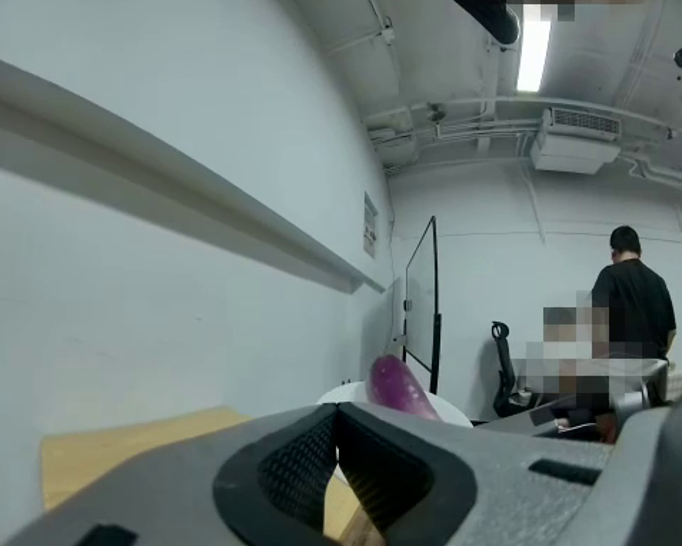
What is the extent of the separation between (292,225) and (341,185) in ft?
2.180

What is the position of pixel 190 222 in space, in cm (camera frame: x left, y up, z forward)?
(51.0, 18.6, 64.6)

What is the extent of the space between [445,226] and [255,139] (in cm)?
232.5

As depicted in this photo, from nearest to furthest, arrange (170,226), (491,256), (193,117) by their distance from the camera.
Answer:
(193,117) → (170,226) → (491,256)

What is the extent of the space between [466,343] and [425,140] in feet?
7.680

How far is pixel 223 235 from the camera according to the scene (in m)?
0.772

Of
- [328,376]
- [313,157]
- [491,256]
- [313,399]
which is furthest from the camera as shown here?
[491,256]

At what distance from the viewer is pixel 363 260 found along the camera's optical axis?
1.774m

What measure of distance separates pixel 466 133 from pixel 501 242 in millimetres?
1260

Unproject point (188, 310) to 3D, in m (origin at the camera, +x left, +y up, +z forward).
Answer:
(0.508, -0.116, 0.615)

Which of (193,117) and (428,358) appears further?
(428,358)

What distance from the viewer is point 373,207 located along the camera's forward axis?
2.174 meters

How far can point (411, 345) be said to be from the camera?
185.7 cm

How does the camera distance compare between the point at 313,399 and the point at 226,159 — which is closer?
the point at 226,159

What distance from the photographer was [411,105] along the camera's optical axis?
1.782 meters

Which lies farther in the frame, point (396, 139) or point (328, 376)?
point (396, 139)

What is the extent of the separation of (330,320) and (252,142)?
1.221 m

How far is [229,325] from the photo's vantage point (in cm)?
76.7

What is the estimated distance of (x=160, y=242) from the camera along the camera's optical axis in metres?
0.548

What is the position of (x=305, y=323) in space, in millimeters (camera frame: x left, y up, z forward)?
(214, -303, 1255)

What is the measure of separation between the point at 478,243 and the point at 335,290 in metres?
1.792

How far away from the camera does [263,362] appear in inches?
35.94

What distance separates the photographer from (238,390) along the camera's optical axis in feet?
2.486
